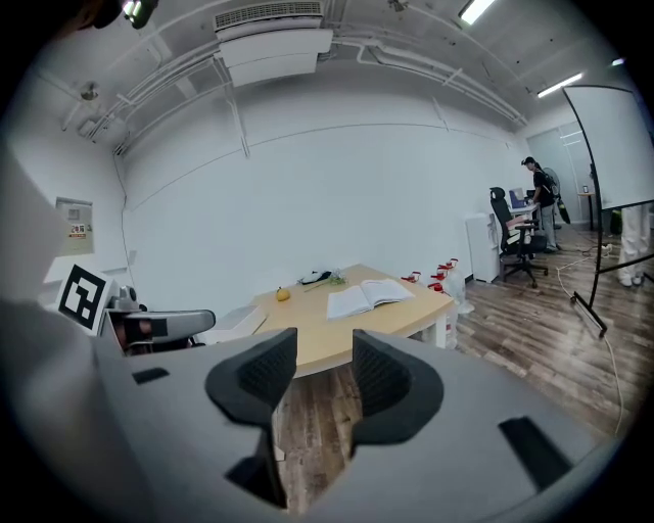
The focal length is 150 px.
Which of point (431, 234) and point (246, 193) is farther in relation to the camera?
point (431, 234)

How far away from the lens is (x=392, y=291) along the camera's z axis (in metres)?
0.622

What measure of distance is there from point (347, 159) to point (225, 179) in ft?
3.804

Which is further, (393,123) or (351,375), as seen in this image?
(393,123)

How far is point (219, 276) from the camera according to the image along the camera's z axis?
123.0cm

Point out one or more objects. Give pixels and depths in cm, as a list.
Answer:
- book (368, 296): 63.8 cm

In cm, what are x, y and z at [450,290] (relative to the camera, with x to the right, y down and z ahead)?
(105.5, 30.1, 111.6)

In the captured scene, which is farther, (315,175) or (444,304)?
(315,175)

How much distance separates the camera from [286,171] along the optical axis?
4.147 ft

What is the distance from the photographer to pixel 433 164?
4.831 feet

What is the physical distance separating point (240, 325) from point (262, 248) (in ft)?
2.725

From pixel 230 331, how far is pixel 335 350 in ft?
1.342

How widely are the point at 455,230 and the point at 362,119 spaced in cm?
167.5

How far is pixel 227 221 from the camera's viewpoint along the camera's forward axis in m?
1.210

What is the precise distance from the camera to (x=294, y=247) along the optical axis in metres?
1.321

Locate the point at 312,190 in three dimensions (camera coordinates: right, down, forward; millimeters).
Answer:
(-137, -580, 1311)

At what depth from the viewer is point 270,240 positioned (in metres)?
1.283

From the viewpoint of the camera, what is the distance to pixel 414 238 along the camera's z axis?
1.480 meters
